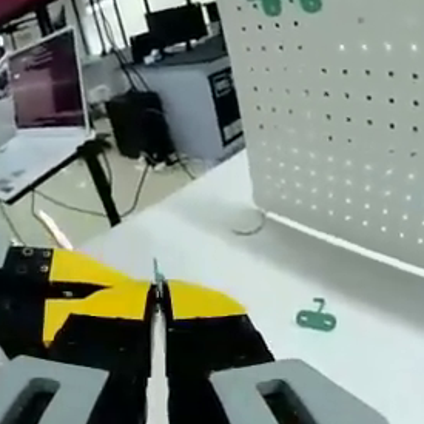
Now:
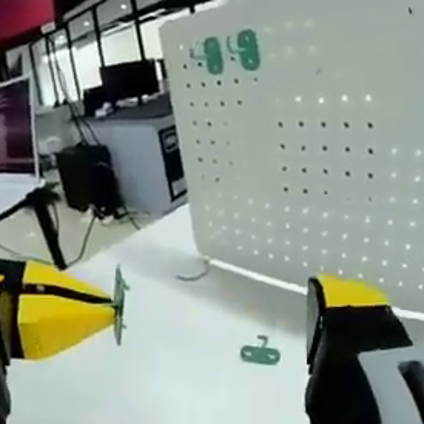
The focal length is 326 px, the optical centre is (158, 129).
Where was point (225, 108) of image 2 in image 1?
[284, 53]
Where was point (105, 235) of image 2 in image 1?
[159, 183]
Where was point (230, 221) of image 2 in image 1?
[289, 173]
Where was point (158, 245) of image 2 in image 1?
[212, 197]
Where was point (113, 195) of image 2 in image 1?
[165, 141]
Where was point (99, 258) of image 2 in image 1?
[152, 211]
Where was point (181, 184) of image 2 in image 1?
[232, 129]
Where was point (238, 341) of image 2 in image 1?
[294, 304]
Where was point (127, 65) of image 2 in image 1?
[172, 11]
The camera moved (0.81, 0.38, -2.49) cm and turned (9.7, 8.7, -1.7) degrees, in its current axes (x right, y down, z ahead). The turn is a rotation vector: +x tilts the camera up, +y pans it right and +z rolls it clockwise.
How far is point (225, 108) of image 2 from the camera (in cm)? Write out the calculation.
In image 1: (284, 53)
Lens distortion: too large to triangulate
Depth by eye ~ 39.1 cm
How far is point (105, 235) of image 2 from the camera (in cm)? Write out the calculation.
In image 1: (159, 183)
Lens distortion: too large to triangulate
Depth by eye ~ 227.5 cm
